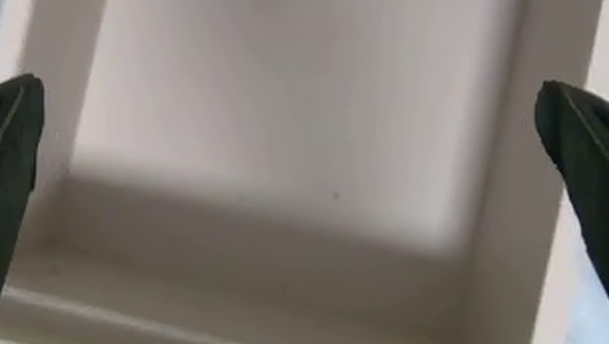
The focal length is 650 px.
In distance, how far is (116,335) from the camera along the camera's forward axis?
0.362 metres

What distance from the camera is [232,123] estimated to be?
0.510 meters

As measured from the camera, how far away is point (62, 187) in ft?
1.652

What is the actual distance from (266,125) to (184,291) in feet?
0.458

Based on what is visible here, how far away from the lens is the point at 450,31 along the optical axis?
1.646ft

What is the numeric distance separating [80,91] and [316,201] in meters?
0.201

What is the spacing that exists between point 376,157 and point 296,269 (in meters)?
0.106

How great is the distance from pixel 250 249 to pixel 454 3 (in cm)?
24.5

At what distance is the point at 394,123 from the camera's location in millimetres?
510

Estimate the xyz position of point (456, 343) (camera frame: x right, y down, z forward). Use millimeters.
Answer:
(111, 126, 511)

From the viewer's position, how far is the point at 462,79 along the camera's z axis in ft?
1.660

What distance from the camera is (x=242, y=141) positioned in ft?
1.678

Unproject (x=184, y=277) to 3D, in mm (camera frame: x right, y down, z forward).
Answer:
(-94, 81, 512)

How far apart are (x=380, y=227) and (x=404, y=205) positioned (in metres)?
0.025

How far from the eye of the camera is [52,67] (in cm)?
41.6

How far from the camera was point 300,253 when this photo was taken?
517 mm

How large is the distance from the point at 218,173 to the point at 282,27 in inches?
4.90

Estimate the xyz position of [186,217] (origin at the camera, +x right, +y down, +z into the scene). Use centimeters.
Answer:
(-9.3, 3.5, 51.2)
